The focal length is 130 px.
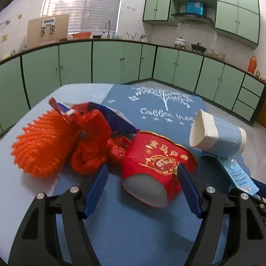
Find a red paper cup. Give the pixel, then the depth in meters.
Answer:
(154, 172), 0.109 meters

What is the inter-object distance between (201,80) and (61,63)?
205.2cm

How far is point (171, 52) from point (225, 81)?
1.090 meters

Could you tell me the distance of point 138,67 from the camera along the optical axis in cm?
198.3

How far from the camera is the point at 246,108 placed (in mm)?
1349

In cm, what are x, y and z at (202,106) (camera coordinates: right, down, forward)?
(22.2, -8.8, 35.4)

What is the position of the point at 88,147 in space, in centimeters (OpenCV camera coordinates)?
(-5.0, 1.6, 13.5)

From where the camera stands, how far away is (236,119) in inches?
57.85

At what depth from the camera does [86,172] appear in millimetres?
133

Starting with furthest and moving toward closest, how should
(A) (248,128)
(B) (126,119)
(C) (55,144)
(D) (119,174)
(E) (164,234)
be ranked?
(A) (248,128)
(B) (126,119)
(D) (119,174)
(C) (55,144)
(E) (164,234)

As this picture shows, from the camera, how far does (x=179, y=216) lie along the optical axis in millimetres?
112

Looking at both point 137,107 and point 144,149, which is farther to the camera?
point 137,107

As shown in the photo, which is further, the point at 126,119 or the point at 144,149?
the point at 126,119

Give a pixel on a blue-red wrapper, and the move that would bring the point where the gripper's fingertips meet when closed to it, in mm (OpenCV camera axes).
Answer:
(109, 114), offset (-36, -56, 5)

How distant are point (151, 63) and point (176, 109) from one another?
88.82 inches

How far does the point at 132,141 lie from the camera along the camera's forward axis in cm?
16.3

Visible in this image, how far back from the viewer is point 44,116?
0.149 meters

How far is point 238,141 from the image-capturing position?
0.118 metres

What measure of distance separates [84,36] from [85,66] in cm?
40.9
